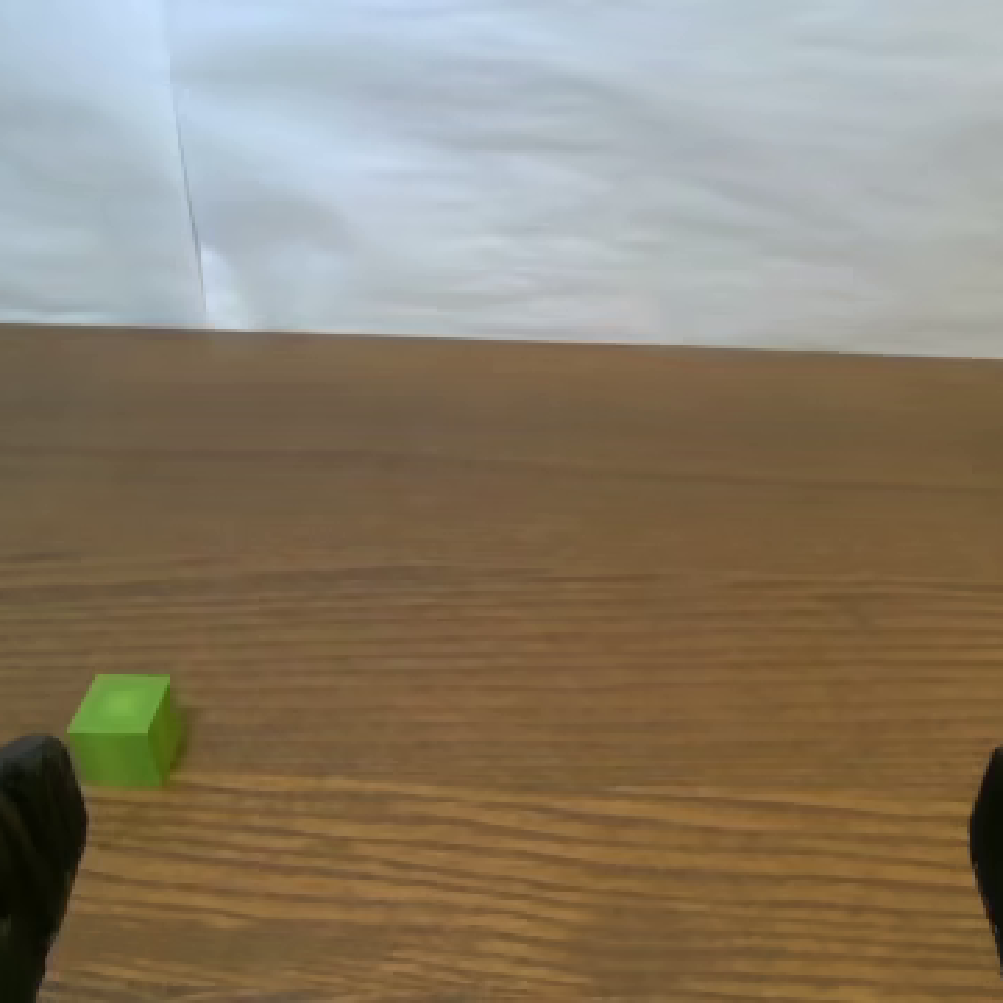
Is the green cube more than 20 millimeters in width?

Yes

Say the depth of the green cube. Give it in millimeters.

Roughly 299 millimeters

